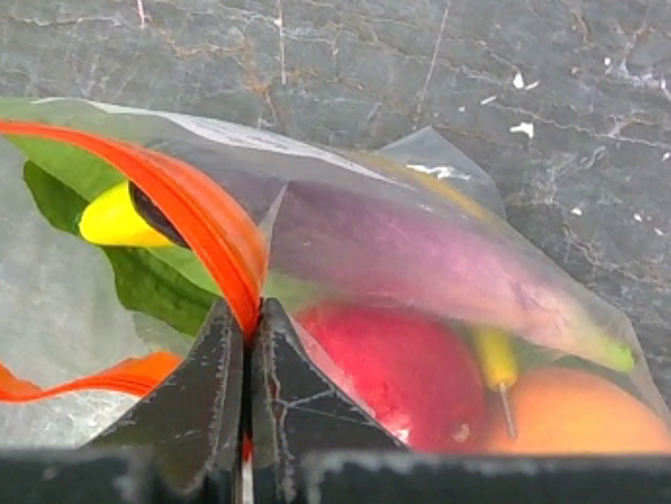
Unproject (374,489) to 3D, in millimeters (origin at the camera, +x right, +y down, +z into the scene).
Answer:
(2, 10, 34)

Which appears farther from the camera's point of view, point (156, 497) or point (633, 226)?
point (633, 226)

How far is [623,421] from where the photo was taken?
33.3 centimetres

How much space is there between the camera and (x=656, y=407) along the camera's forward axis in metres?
0.338

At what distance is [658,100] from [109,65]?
10.98 inches

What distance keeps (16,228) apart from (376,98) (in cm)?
20.1

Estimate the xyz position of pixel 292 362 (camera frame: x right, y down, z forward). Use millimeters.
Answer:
(-6, 16, 110)

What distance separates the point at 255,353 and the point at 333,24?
306 millimetres

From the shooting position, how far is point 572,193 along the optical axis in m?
0.364

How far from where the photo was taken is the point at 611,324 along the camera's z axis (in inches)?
13.60

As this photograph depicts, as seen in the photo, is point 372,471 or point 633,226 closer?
point 372,471

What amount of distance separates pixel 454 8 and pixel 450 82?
0.041m

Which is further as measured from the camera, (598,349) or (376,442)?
(598,349)

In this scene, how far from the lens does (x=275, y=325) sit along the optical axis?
4.99 inches

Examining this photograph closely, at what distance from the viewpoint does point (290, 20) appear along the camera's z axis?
39.8cm

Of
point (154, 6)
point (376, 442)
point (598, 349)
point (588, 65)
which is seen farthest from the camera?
point (154, 6)

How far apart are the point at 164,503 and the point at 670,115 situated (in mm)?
373

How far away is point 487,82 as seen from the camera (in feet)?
1.245

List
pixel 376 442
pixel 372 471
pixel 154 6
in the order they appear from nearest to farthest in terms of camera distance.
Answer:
1. pixel 372 471
2. pixel 376 442
3. pixel 154 6

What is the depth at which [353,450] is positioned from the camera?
80mm

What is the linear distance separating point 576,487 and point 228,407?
63 mm

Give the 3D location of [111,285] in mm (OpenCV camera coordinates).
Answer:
(-114, 17, 377)

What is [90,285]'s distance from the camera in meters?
0.379
